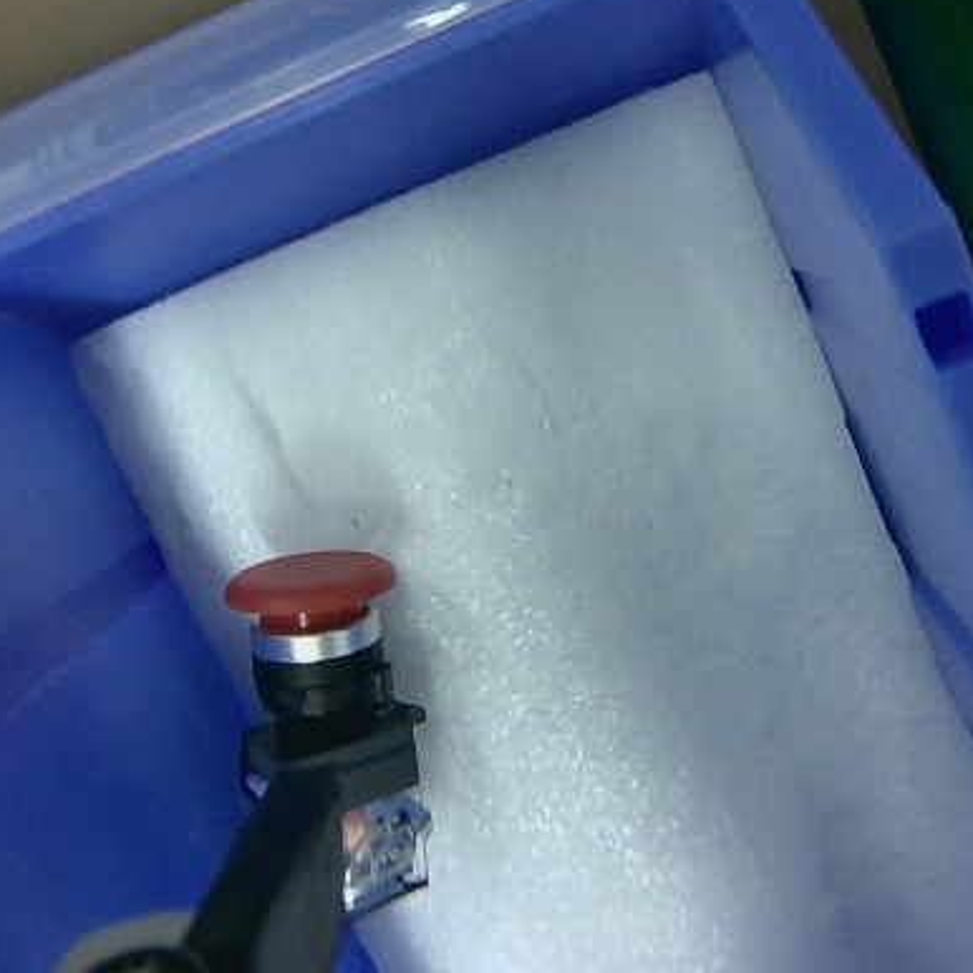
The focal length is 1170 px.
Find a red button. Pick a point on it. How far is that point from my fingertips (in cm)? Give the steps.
Where the fingertips would meet: at (690, 791), depth ~ 16.0 cm
Red button: at (303, 593), depth ~ 25.1 cm
Forward = object depth - fingertip depth = 25.1 - 16.0 = 9.1 cm
Right of the fingertips ~ -7.6 cm
Down from the fingertips ~ -1.0 cm
Distance = sqrt(forward**2 + right**2 + down**2) = sqrt(9.1**2 + (-7.6)**2 + (-1.0)**2) = 11.9 cm
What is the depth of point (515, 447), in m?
0.280
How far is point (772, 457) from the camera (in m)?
0.279
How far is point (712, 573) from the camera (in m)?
0.283
